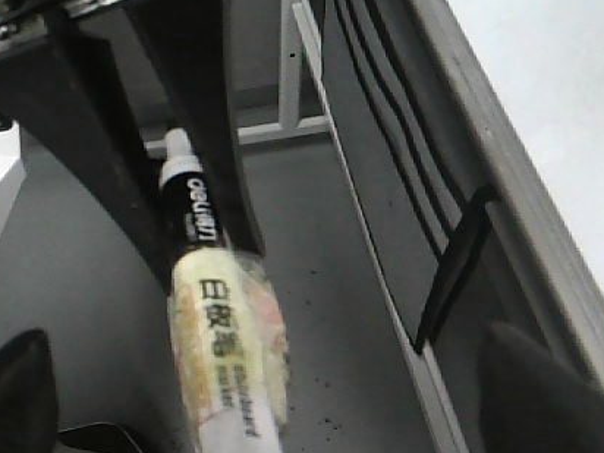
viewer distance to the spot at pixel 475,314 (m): 0.596
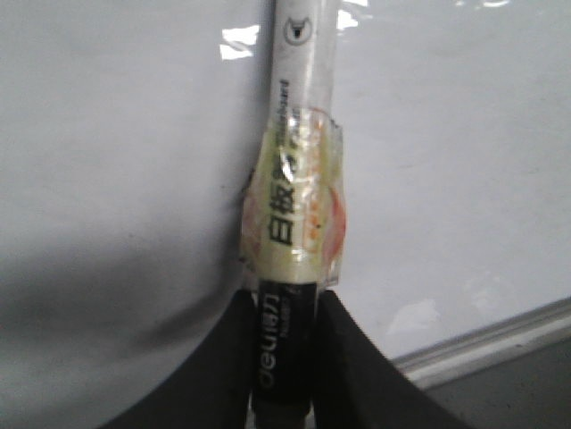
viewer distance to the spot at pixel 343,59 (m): 0.121
